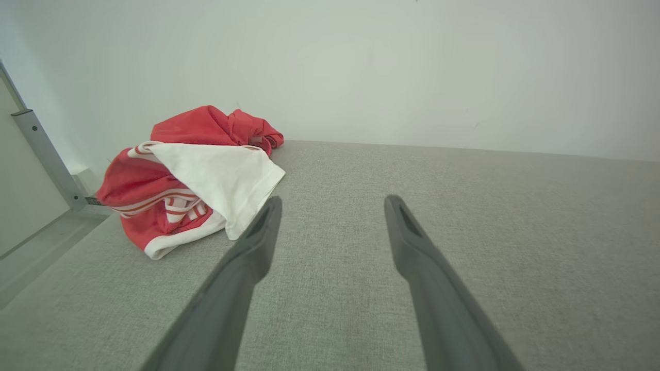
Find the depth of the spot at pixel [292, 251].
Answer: 23.8cm
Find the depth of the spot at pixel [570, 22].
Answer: 47.4cm
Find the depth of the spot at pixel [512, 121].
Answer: 58.7cm
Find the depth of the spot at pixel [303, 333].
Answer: 18.2cm
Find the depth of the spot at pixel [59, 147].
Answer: 75.4cm
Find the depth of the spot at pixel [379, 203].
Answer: 29.4cm
